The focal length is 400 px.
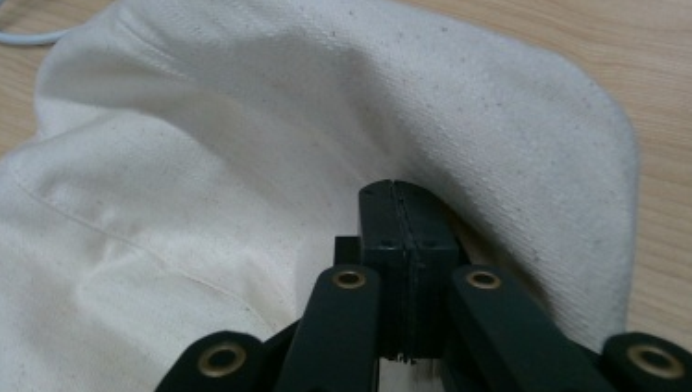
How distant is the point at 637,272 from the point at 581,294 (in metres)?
0.093

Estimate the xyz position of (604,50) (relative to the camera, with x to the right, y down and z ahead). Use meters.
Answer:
(0.136, -0.076, 0.204)

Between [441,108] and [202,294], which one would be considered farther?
[202,294]

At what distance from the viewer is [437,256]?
0.263ft

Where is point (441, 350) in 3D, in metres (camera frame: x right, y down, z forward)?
(0.019, 0.031, 0.079)

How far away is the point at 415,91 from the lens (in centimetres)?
9.0

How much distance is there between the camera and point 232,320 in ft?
0.493

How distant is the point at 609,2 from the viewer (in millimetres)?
219

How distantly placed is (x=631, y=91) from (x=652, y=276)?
9.4 centimetres

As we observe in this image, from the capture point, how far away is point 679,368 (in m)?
0.053

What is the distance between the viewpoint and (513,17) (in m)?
0.220

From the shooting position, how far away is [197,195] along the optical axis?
0.574 feet

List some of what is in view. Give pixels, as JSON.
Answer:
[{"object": "fabric", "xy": [398, 128]}]

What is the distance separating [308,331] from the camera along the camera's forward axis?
2.33 inches

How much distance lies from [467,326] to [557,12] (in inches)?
8.78

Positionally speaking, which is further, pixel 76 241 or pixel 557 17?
pixel 557 17

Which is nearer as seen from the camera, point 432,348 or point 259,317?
point 432,348

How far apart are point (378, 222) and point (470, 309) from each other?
33mm
